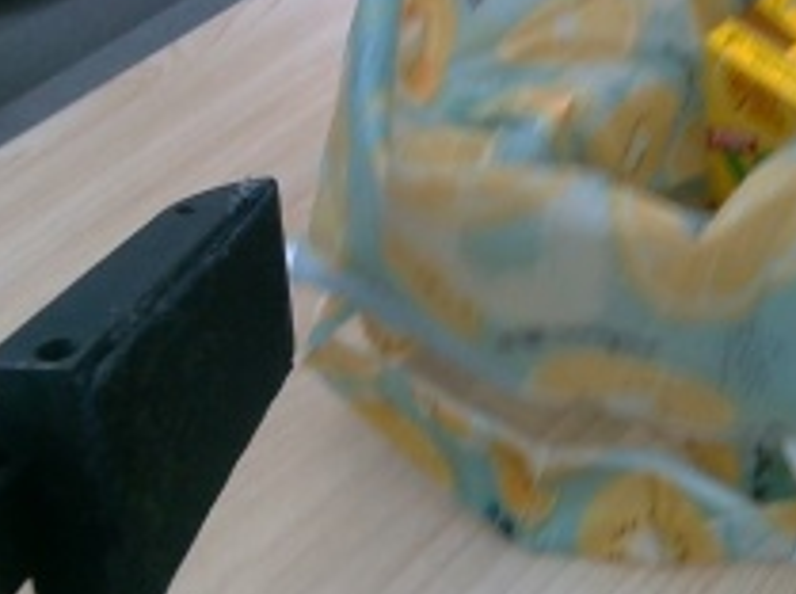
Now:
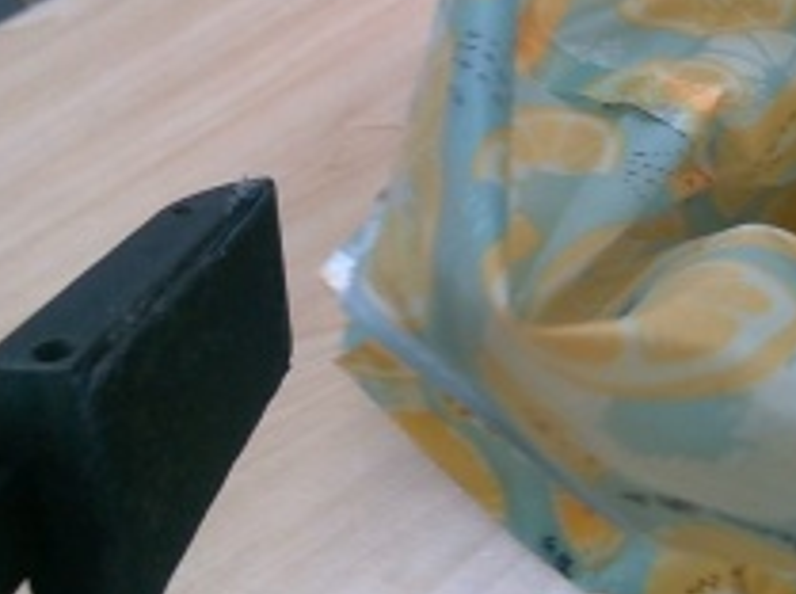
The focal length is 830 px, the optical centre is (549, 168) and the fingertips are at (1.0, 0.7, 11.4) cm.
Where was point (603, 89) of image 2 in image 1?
[483, 110]
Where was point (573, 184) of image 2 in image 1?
[462, 177]
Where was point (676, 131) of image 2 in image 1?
[537, 132]
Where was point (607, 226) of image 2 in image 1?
[491, 207]
